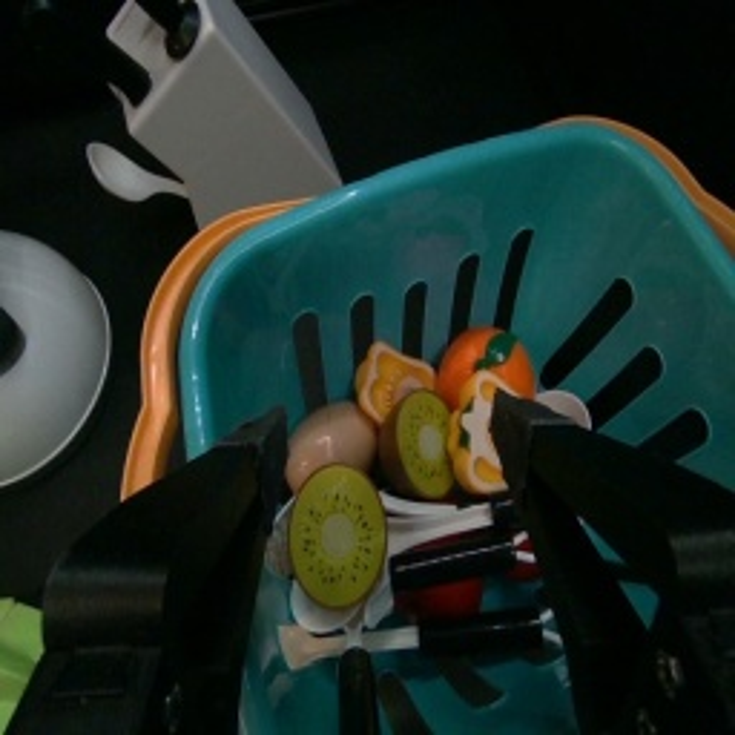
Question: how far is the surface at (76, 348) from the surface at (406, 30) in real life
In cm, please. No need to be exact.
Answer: 37 centimetres

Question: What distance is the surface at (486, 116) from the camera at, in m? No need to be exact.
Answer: 0.41 metres

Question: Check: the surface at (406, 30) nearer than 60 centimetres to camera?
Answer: yep

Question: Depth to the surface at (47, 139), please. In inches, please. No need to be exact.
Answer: 14 inches

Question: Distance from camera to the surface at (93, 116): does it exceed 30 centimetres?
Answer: yep

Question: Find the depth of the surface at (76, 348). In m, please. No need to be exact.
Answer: 0.27 metres

